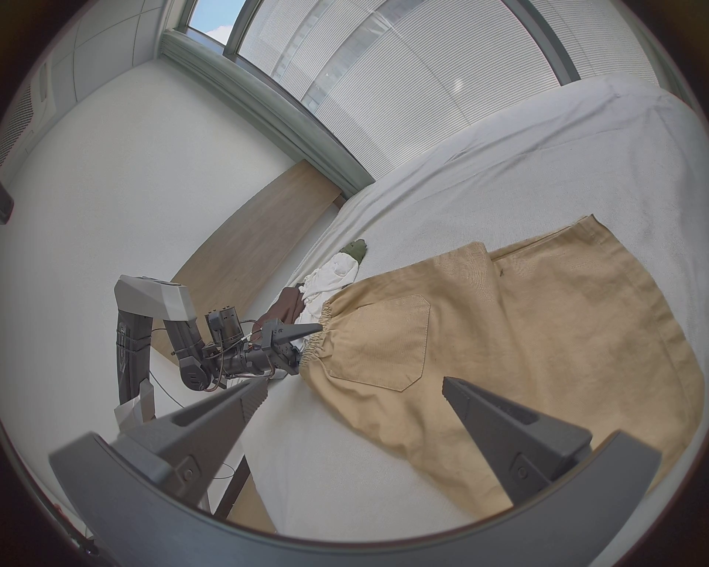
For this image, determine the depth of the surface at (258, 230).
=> 0.996 m
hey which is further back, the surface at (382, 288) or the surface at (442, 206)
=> the surface at (442, 206)
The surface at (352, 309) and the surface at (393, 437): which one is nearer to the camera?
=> the surface at (393, 437)
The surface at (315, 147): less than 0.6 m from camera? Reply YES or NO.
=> NO
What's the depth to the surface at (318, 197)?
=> 1.269 m
